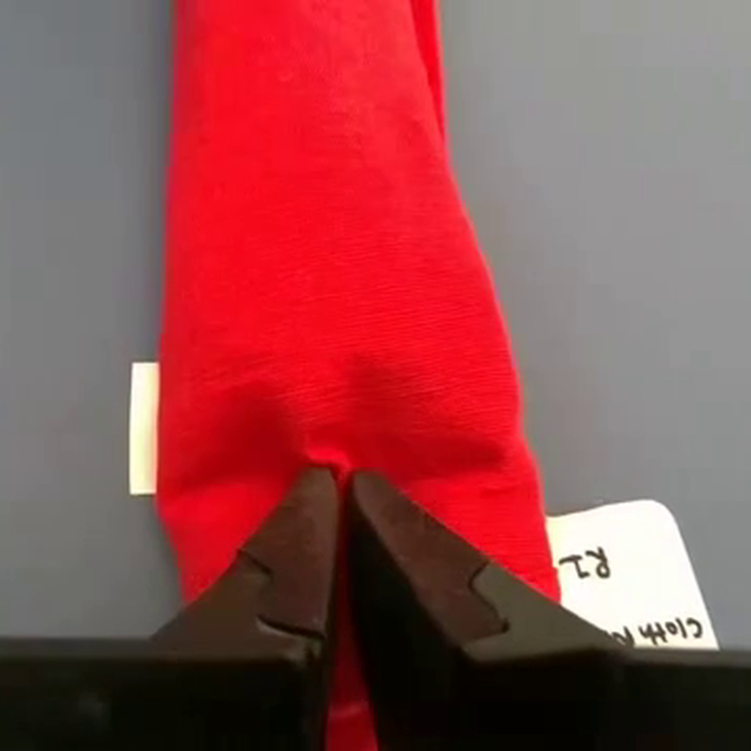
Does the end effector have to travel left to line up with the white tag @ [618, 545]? No
